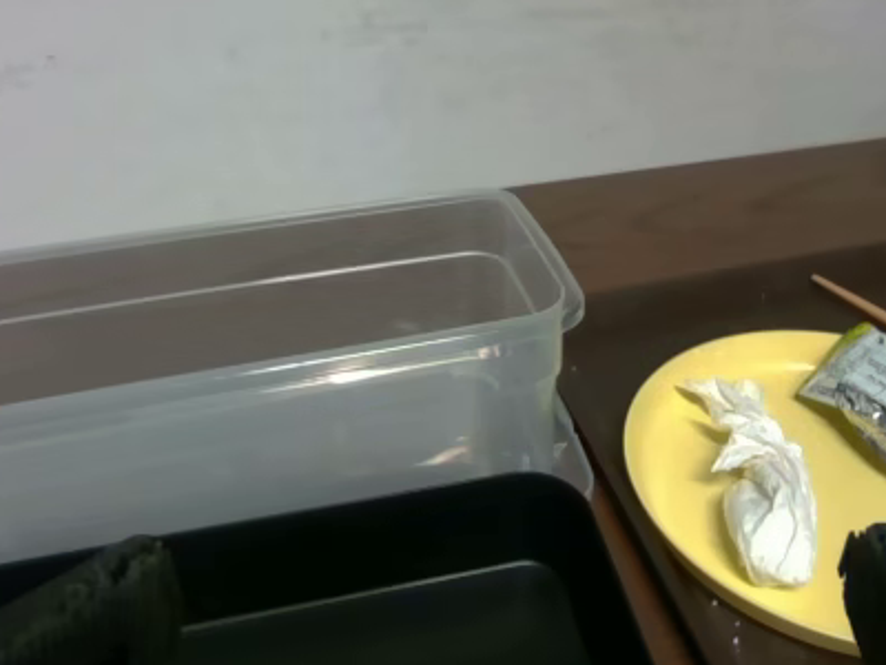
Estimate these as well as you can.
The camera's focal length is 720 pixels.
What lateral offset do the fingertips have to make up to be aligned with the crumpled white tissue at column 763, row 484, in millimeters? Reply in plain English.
To be in line with the crumpled white tissue at column 763, row 484, the fingertips should slide 103 mm right.
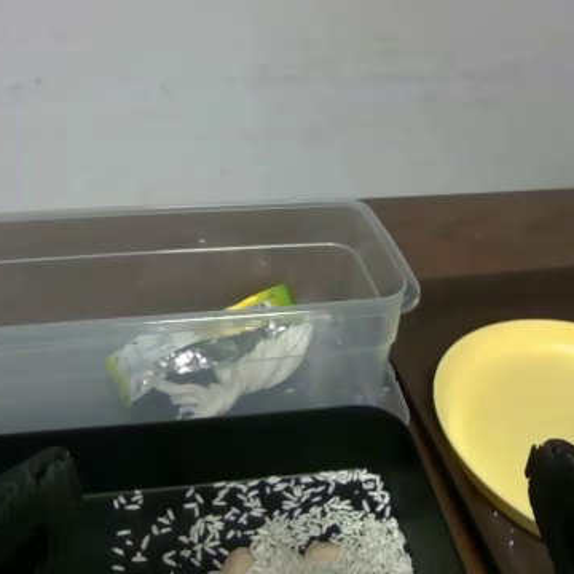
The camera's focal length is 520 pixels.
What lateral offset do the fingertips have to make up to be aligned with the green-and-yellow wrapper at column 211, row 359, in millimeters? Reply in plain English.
To be in line with the green-and-yellow wrapper at column 211, row 359, the fingertips should slide 43 mm left.
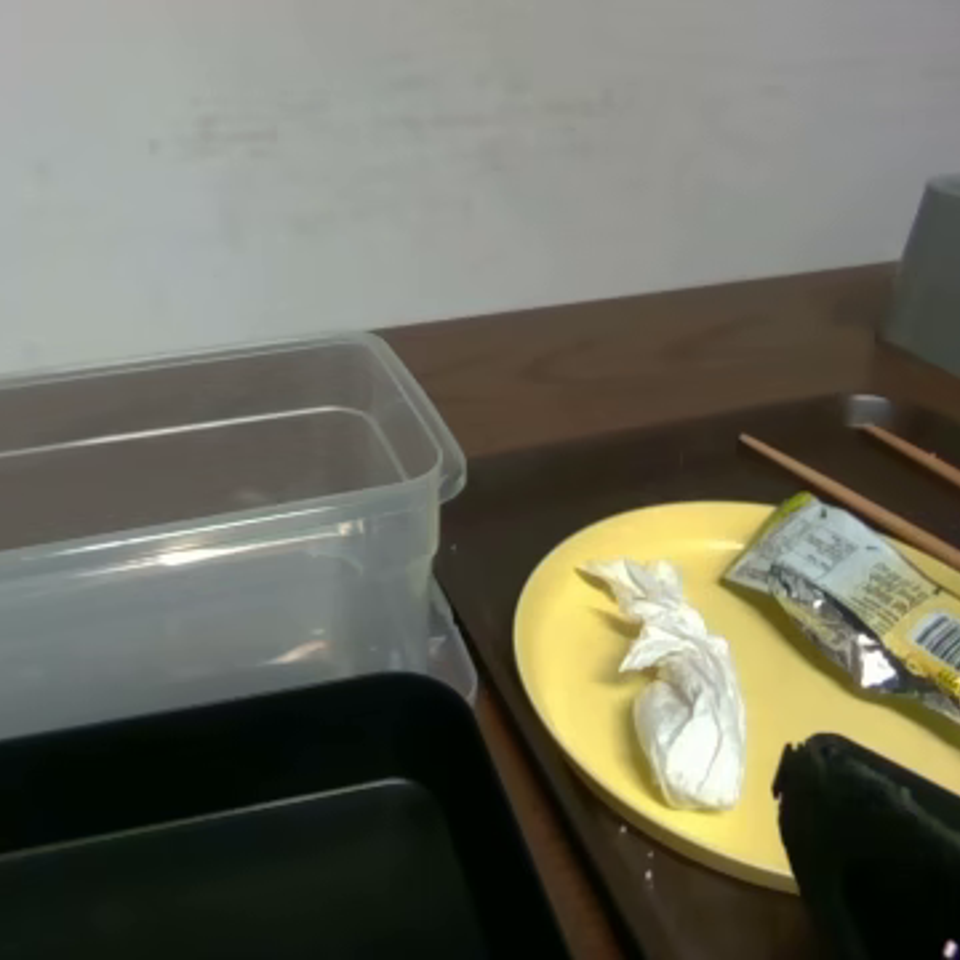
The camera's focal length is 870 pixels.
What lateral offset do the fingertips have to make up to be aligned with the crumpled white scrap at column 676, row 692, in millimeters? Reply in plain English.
To be in line with the crumpled white scrap at column 676, row 692, the fingertips should slide 101 mm right.
